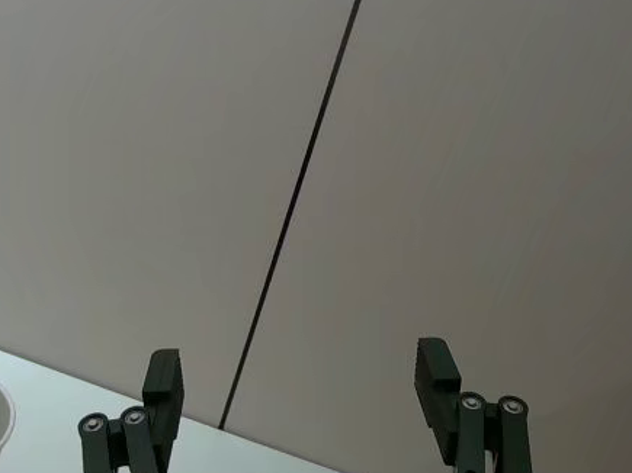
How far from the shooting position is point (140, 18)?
40.5 cm

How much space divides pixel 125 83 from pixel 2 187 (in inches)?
5.71

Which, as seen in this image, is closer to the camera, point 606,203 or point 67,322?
point 606,203

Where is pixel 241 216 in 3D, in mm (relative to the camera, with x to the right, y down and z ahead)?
(-59, -16, 451)

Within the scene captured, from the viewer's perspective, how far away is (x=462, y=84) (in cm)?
40.0

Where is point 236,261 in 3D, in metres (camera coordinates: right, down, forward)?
(-0.065, 0.020, 0.465)

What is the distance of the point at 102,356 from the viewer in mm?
509

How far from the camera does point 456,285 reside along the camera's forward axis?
1.479 ft

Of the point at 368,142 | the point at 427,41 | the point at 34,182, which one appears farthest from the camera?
the point at 34,182

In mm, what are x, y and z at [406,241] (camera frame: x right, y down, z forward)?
(68, 3, 443)

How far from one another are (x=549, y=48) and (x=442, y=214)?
0.446 feet

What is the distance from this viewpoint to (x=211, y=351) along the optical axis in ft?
1.628

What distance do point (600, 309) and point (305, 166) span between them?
0.247 metres

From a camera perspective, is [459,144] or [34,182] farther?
[34,182]

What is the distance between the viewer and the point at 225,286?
473mm

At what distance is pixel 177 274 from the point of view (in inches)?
18.65

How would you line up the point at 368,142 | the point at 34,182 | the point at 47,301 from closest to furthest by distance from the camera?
the point at 368,142 → the point at 34,182 → the point at 47,301

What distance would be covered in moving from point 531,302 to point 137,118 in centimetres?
33.4

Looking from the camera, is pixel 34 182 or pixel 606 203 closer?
pixel 606 203

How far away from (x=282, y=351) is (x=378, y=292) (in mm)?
98

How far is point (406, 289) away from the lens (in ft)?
1.499

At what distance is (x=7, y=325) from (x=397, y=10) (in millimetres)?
427

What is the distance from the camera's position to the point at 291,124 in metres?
0.422
